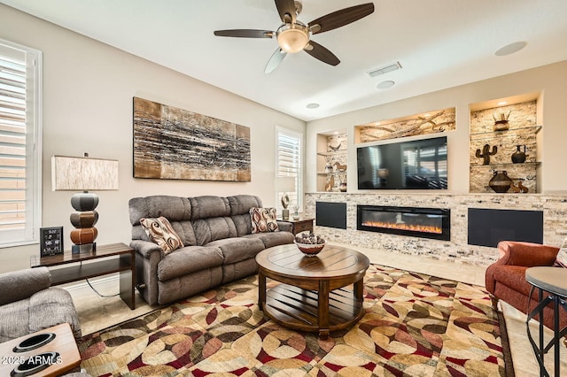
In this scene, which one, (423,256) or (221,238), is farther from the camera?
(423,256)

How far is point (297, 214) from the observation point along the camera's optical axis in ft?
16.6

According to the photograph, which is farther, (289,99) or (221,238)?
(289,99)

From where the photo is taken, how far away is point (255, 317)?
2.26 metres

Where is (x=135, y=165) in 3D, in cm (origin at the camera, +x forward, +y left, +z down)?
(323, 194, -31)

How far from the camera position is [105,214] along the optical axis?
9.84 feet

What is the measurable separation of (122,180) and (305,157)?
4146mm

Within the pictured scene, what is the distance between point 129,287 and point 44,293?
0.83 metres

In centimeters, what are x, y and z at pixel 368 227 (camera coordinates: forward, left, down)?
(515, -177, 83)

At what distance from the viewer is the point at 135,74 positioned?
328cm

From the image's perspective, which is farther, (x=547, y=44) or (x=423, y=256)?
(x=423, y=256)

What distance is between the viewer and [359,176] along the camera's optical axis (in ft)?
17.4

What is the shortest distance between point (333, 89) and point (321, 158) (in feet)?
7.32

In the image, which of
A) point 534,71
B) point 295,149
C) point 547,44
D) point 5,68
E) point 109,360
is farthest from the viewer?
point 295,149

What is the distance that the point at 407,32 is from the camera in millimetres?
2746

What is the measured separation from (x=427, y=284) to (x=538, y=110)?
10.6 ft

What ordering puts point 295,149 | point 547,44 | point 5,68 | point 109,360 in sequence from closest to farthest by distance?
point 109,360
point 5,68
point 547,44
point 295,149

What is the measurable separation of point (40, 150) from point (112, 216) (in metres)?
0.98

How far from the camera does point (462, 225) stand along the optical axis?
4062 millimetres

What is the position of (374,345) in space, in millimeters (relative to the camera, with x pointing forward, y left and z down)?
(1845, -683, 1182)

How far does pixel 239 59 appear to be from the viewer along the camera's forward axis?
3338 millimetres

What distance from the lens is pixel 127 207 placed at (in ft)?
10.5

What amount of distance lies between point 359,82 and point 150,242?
3794mm
